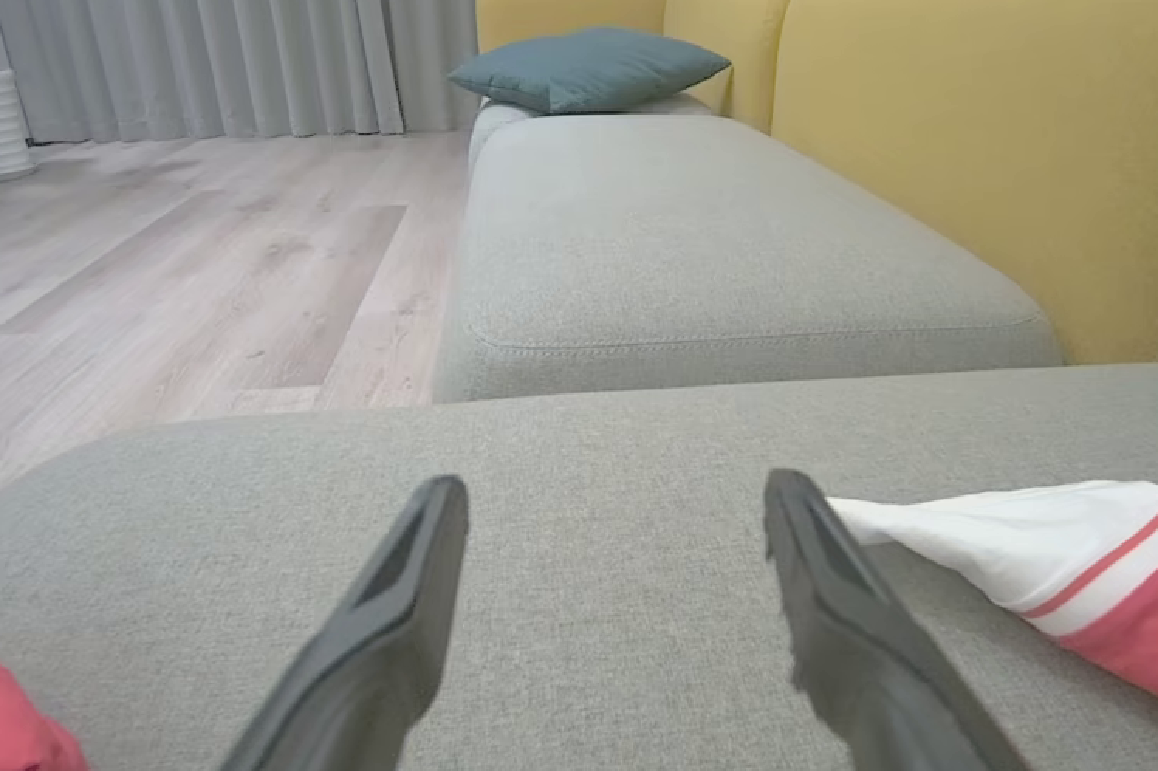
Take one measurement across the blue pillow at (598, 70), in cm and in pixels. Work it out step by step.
Actual size ~ 65.4 cm
Edge pixels: (449, 77), (728, 64)
Apparent size = sqrt((728 - 449)**2 + (77 - 64)**2) = 279 px
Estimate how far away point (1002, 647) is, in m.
0.265
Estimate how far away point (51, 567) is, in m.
0.326
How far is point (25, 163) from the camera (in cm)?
274.3
